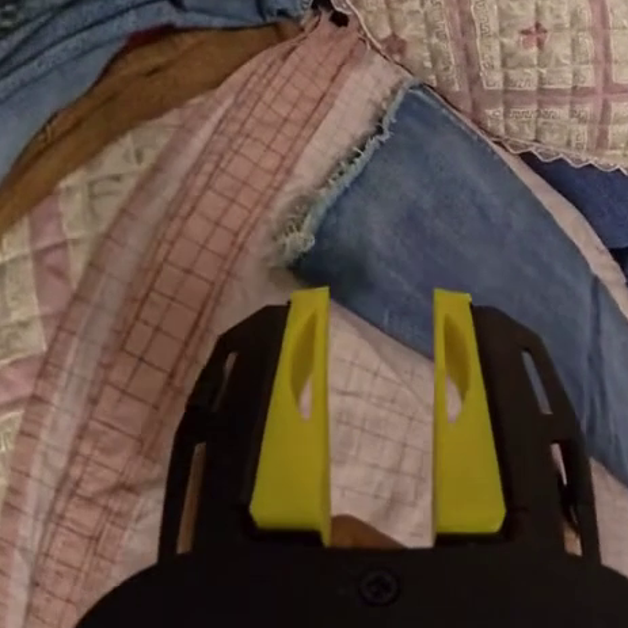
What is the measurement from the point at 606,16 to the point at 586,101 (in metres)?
0.138

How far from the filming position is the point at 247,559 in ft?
0.180

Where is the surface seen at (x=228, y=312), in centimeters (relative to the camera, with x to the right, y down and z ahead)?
(-6.8, -0.1, 30.1)

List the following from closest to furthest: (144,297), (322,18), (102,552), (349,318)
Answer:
(102,552)
(144,297)
(349,318)
(322,18)

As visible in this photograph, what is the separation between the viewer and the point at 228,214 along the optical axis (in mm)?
324

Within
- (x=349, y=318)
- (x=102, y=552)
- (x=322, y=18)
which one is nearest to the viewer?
(x=102, y=552)

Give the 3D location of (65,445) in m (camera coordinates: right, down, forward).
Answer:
(-0.172, 0.089, 0.227)

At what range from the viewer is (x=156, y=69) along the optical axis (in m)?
0.324

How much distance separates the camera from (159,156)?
1.048ft

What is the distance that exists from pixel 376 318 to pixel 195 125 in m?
0.255

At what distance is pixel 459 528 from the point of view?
59 millimetres

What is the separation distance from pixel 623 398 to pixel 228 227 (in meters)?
0.709

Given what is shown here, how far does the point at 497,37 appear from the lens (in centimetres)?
40.4

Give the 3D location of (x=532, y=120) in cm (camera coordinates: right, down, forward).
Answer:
(33.7, -31.0, 48.9)

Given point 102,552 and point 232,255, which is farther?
point 232,255

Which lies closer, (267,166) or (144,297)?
(144,297)

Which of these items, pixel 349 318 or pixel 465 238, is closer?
pixel 349 318

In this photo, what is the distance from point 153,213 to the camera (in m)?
0.300

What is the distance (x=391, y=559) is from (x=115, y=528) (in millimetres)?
245

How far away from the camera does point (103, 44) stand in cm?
24.9

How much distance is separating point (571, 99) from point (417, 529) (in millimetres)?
614

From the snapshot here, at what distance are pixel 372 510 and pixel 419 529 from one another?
0.177 ft

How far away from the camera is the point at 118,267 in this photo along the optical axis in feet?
0.914
